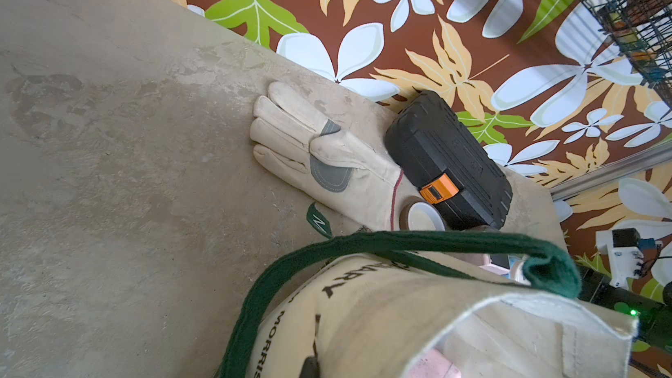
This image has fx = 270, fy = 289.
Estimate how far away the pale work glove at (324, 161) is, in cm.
38.2
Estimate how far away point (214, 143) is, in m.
0.332
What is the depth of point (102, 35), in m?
0.309
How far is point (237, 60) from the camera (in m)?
0.387
